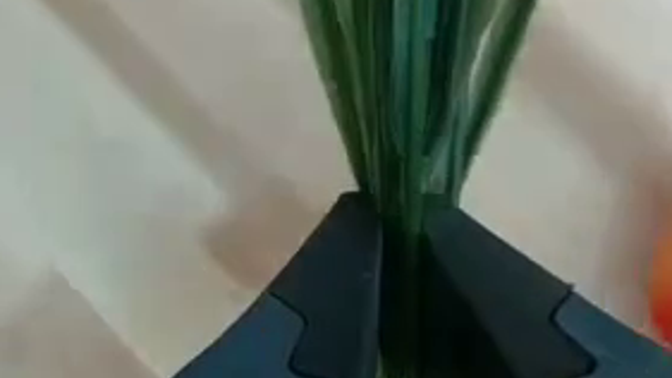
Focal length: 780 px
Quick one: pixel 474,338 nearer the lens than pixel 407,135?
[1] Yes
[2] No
1
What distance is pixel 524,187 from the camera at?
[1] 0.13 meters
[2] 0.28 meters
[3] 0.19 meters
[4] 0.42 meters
3
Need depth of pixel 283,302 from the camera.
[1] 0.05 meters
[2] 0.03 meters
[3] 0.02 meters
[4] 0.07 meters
4
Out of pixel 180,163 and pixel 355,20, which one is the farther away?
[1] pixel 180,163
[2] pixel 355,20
1
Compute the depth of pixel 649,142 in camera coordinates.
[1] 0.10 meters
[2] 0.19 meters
2
